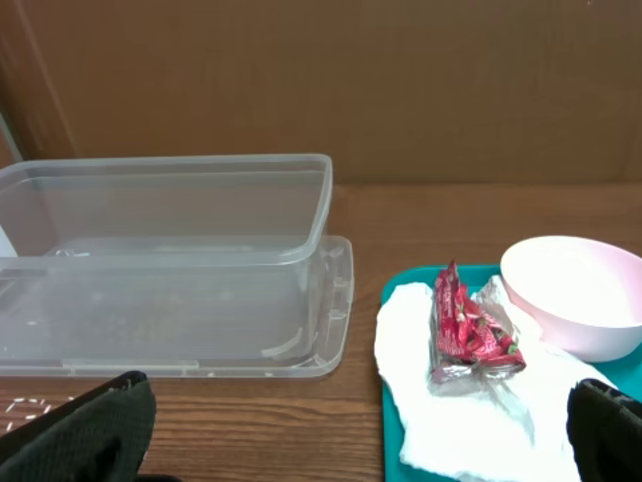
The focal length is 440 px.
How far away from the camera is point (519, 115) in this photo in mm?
539

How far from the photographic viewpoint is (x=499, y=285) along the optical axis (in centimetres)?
31.6

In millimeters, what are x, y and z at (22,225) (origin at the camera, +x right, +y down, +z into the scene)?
(-296, -15, 460)

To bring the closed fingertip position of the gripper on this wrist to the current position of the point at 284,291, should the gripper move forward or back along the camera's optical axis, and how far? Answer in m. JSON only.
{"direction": "forward", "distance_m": 0.197}

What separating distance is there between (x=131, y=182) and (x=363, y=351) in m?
0.288

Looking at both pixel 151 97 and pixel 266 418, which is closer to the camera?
pixel 266 418

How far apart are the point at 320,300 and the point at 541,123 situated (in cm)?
39.0

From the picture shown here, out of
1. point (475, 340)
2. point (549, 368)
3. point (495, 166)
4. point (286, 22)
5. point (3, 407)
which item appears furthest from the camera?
point (495, 166)

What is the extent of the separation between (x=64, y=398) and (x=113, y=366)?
3.5 centimetres

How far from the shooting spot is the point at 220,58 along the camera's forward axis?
0.565 meters

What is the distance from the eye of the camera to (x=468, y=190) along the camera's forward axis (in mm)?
573

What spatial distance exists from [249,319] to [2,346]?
202mm

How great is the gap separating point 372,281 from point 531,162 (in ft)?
1.053

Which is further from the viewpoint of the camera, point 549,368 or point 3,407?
point 3,407

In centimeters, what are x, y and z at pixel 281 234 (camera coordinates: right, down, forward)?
(-4.0, -0.6, 46.8)

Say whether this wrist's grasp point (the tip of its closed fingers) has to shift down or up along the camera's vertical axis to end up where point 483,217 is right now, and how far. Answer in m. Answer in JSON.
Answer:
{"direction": "up", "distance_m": 0.062}

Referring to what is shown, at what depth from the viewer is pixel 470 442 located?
242 millimetres

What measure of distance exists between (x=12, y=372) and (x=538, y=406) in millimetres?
380

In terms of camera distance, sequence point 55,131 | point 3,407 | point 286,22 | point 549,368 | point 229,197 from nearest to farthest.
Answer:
point 549,368 → point 3,407 → point 229,197 → point 286,22 → point 55,131

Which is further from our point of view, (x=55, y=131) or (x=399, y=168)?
(x=55, y=131)

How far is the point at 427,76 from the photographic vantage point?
20.97 inches

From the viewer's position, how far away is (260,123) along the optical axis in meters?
0.603

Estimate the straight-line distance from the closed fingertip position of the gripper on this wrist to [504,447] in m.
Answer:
0.191

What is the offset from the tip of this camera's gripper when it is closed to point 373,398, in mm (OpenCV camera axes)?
(28, 74, 202)

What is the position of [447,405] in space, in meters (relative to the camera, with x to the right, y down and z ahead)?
(0.080, 0.104, 0.267)

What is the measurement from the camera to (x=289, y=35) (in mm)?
535

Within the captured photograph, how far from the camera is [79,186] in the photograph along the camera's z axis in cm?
46.5
